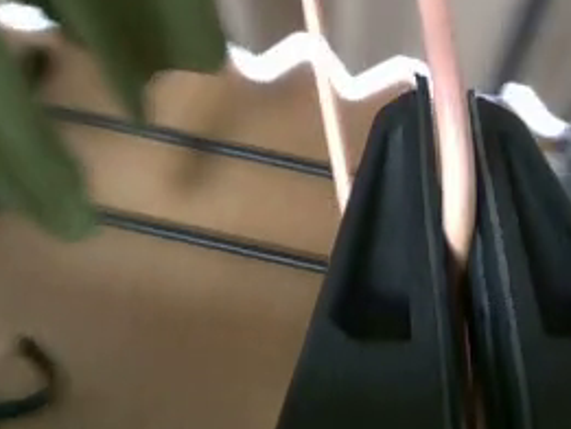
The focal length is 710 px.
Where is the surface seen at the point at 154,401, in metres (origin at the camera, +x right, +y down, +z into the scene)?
(-0.174, 0.253, 1.039)

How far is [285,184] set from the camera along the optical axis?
44.60 inches

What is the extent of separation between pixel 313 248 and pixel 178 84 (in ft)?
1.186

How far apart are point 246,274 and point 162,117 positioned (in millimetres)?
299

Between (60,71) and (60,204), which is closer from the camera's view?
(60,204)

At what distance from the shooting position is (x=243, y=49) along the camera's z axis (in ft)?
4.019

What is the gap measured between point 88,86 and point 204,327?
446 millimetres

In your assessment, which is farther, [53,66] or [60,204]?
[53,66]

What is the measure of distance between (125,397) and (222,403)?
5.17 inches

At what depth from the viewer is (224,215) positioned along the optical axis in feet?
3.683

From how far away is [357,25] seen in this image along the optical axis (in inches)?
46.54

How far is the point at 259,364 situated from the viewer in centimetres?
104.5

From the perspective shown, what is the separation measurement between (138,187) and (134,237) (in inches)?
3.15

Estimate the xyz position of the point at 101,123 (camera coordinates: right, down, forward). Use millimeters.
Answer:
(-286, -147, 1176)

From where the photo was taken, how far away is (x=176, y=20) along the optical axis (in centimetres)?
75.3

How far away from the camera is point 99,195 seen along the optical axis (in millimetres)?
1148

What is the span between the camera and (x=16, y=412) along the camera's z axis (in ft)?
3.404

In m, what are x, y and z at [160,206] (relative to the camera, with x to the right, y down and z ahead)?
(-0.186, -0.014, 1.134)

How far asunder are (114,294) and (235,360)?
0.201 meters

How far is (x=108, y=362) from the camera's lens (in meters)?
1.063
